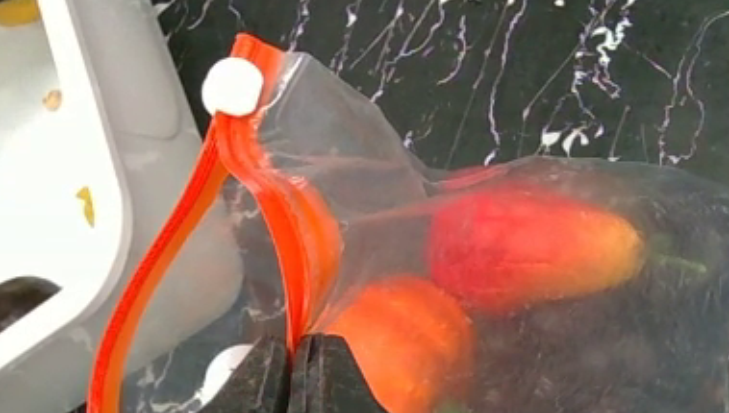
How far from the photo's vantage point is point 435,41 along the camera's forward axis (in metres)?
0.47

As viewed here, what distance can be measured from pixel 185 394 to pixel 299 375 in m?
0.38

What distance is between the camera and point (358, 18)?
19.48 inches

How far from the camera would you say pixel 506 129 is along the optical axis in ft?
1.43

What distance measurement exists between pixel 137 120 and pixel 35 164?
0.665 feet

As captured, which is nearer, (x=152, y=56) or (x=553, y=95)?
(x=553, y=95)

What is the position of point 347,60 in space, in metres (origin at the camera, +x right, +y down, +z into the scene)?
(-0.010, -0.084, 0.491)

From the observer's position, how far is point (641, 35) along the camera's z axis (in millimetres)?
416

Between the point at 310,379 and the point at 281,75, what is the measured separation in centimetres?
12.3

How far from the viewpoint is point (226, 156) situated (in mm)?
212

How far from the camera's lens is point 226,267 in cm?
46.0

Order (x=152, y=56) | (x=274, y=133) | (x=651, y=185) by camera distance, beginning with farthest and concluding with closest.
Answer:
(x=152, y=56)
(x=651, y=185)
(x=274, y=133)

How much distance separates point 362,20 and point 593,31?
0.14 m

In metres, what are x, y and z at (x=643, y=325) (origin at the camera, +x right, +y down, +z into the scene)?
(0.119, 0.051, 0.357)

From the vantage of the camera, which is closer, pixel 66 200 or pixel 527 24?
pixel 527 24

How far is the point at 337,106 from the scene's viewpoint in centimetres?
22.8

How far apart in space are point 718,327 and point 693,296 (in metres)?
0.02

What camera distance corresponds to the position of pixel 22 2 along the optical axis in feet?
1.88

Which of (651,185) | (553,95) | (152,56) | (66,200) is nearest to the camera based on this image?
(651,185)

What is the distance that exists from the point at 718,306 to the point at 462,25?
0.20m

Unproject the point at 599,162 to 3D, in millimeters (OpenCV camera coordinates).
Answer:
(113, -21, 409)

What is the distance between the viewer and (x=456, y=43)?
46.2 cm

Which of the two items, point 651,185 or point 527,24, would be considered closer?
point 651,185
